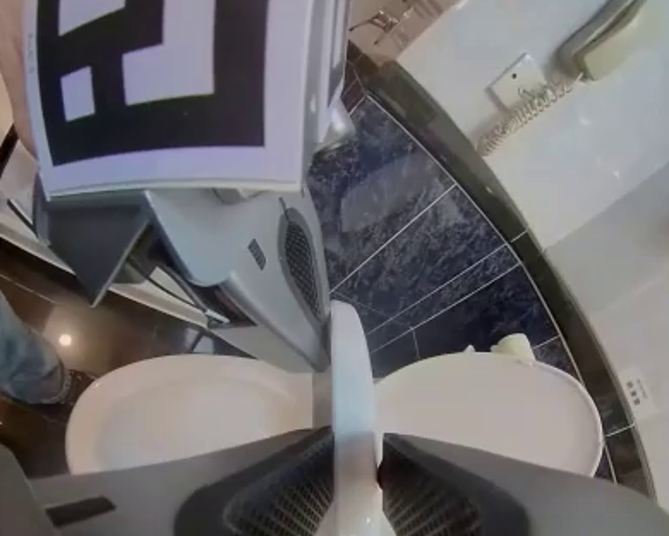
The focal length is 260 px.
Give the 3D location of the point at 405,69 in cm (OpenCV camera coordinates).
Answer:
(9.7, -29.6, 33.4)

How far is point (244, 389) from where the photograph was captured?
17.20 inches

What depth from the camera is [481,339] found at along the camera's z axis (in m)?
0.609

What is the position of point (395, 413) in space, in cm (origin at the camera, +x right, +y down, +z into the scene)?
(11.4, 27.7, 43.9)

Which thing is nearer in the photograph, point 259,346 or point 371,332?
point 259,346

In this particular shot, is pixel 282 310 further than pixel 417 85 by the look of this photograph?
No

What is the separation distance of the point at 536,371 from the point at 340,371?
382 mm

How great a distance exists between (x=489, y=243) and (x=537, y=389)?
0.362 meters

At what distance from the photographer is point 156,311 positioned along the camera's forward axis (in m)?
0.809

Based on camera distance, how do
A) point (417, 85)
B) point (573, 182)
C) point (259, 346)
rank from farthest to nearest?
point (573, 182) → point (417, 85) → point (259, 346)

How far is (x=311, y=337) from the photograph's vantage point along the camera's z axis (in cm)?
12.3

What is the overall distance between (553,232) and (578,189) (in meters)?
0.127

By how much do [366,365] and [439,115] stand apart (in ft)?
1.381

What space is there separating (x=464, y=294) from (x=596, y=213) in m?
0.419

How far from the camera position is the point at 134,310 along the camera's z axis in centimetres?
77.9

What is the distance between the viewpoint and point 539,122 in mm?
356

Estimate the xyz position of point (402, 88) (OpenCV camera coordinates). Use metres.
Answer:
(0.096, -0.275, 0.353)

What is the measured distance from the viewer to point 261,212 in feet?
0.314

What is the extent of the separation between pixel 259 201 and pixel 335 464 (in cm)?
11.3

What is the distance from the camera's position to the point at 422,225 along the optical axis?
0.536 metres

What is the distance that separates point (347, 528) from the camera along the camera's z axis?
0.284ft

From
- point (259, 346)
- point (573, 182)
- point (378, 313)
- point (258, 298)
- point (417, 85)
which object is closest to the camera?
point (258, 298)

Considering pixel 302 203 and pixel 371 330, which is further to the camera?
pixel 371 330
